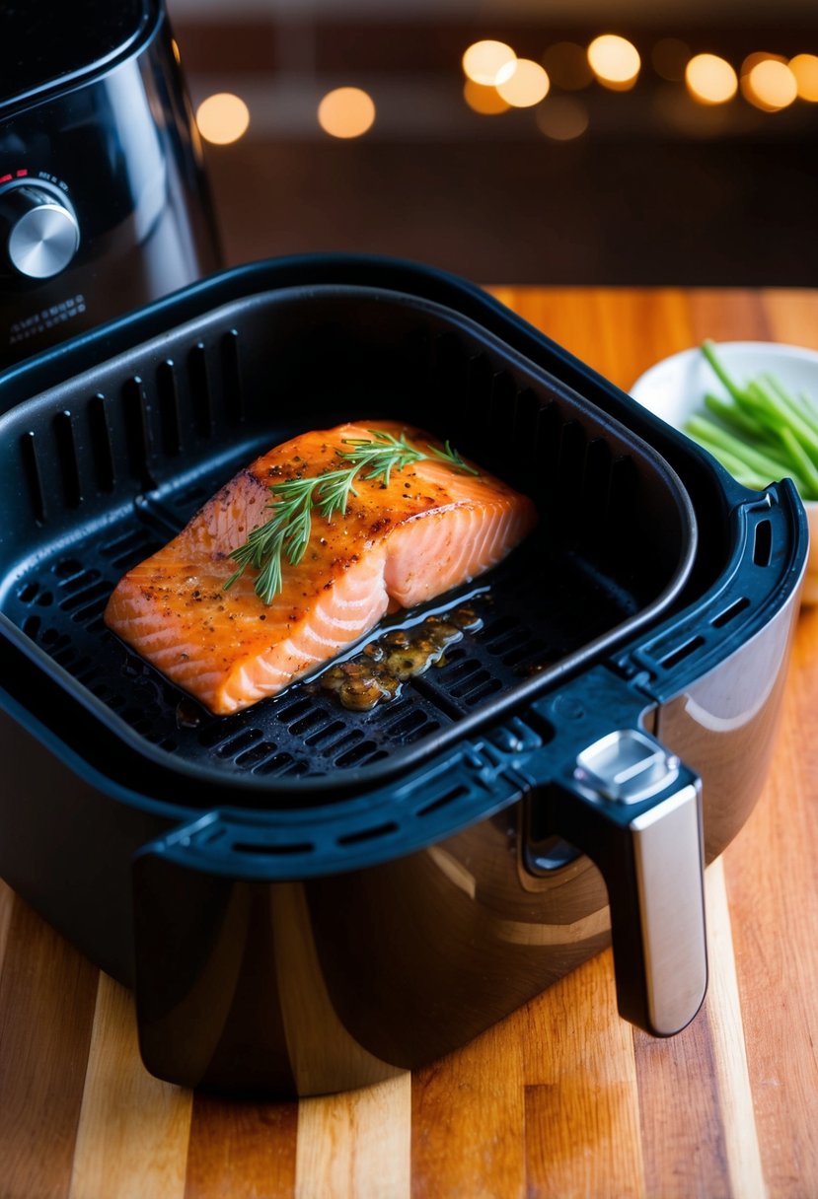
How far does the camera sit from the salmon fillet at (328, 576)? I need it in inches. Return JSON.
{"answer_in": 28.4}
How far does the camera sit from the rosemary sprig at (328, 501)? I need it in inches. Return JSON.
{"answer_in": 29.0}
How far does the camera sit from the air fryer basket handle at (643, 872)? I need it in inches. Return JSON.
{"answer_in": 23.5}
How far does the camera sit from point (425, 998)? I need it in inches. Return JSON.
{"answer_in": 25.2}
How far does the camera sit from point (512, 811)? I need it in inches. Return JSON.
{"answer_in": 23.9}
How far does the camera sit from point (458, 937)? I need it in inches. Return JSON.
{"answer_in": 24.7}
